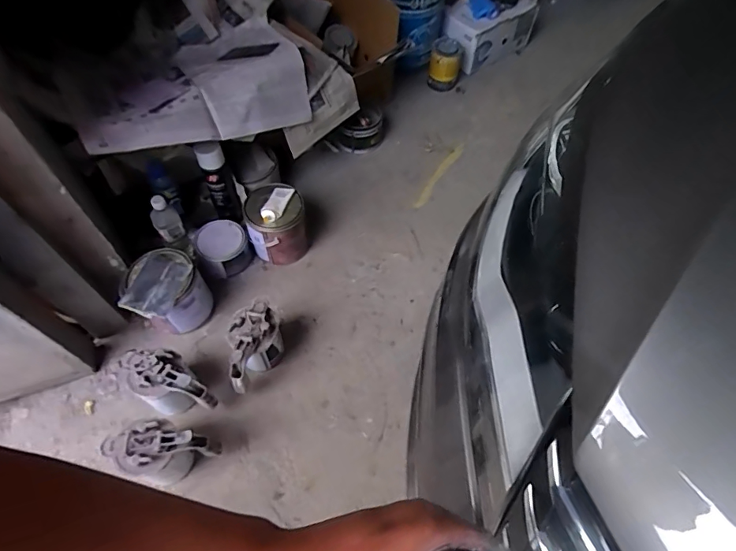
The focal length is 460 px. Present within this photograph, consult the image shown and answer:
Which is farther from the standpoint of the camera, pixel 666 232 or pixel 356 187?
pixel 356 187

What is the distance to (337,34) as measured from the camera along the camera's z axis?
1.611 meters

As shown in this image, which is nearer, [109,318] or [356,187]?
[109,318]

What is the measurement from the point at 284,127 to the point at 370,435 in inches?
31.80

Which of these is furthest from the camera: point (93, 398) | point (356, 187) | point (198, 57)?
point (356, 187)

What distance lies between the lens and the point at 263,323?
1042mm

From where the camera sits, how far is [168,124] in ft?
3.354

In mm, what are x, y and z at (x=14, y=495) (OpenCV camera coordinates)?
(-214, 134, 281)

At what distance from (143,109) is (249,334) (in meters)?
0.547

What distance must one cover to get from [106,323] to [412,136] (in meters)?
1.096

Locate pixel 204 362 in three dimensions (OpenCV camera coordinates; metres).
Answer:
(-0.404, 0.218, 1.140)

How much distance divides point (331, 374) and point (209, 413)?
0.978 feet

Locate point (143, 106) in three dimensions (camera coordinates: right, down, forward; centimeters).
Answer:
(-49.2, -37.2, 102.4)

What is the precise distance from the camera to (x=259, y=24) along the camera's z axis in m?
1.274

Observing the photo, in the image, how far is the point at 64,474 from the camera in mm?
297

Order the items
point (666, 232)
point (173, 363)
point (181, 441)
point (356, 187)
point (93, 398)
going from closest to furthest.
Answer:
point (666, 232), point (181, 441), point (173, 363), point (93, 398), point (356, 187)

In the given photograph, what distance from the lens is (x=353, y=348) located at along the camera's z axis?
1189 mm

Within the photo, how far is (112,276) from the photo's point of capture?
1.108 metres

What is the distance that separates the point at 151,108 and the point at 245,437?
0.759 metres

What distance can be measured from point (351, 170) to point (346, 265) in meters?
0.384

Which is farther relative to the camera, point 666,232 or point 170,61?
point 170,61

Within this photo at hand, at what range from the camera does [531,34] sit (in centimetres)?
192.5

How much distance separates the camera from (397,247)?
1372 mm
